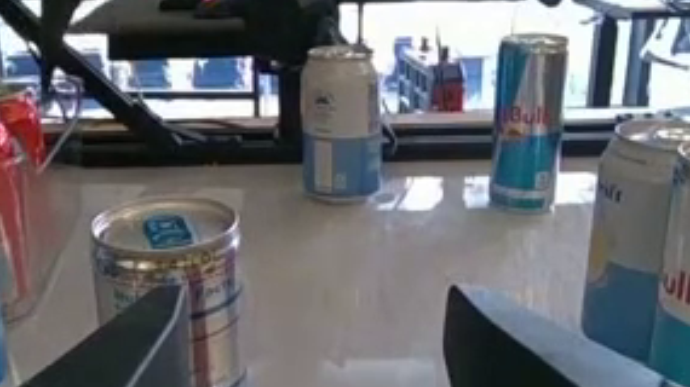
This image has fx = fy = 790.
Prompt: Is point (328, 221) or point (623, 134) the nearer one?
Response: Point (623, 134)

Prompt: Is the separation between point (115, 322) and the camera under 0.04 m?
Response: No

Prompt: Does the camera see point (214, 216) at a greater distance than point (294, 284)?
Response: No

Prompt: Quick one: point (214, 344) or point (267, 172), which is farther out from the camera?
Response: Point (267, 172)

Prompt: How far from point (294, 284) is point (214, 216)?
Response: 0.246 m

